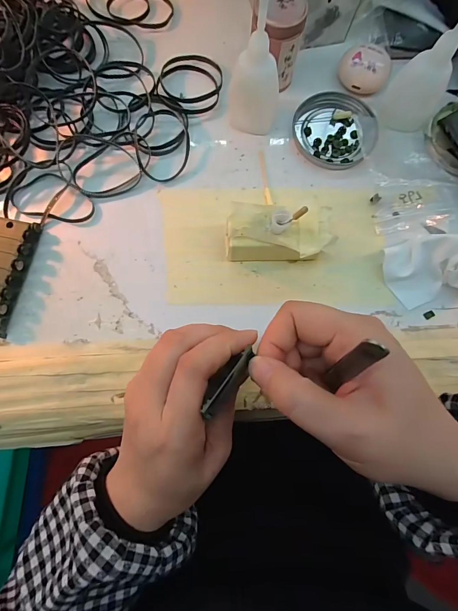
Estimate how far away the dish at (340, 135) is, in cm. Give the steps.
Endpoints: (291, 130), (378, 130)
Physical size ~ 8.3 cm
Size in pixels = 378 - 291 = 87 px
Focal length ~ 330 px
Distance = focal length * physical size / size in pixels = 330 * 8.3 / 87 = 31.5 cm
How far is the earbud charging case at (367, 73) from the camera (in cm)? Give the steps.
Endpoints: (338, 69), (391, 69)
Physical size ~ 5.1 cm
Size in pixels = 391 - 338 = 53 px
Distance = focal length * physical size / size in pixels = 330 * 5.1 / 53 = 31.8 cm
